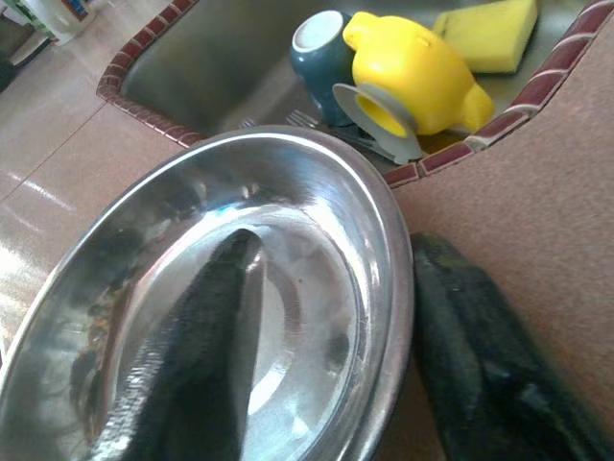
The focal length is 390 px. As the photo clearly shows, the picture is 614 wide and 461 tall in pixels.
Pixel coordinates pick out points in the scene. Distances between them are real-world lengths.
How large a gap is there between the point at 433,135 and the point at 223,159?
0.22 meters

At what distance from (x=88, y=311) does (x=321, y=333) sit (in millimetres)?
105

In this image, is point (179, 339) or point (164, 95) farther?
point (164, 95)

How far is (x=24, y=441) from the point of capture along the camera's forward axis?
0.437 ft

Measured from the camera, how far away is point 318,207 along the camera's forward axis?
14.3 cm

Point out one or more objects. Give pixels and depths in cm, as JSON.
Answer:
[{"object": "bowl", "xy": [307, 240], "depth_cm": 14.6}]

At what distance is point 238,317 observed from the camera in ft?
0.24

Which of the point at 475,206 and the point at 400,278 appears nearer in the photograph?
the point at 400,278

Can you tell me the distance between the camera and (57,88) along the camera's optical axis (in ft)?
1.45

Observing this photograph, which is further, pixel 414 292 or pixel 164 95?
pixel 164 95

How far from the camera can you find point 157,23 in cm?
41.3

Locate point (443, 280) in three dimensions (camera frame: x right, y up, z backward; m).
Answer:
(0.029, -0.012, -0.080)

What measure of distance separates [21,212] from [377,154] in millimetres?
302

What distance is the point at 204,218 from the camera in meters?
0.17

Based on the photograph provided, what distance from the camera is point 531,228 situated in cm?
10.9

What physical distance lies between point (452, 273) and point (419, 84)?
23.9 centimetres

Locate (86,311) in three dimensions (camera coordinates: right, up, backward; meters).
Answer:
(-0.093, -0.037, -0.164)

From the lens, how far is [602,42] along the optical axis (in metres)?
0.13
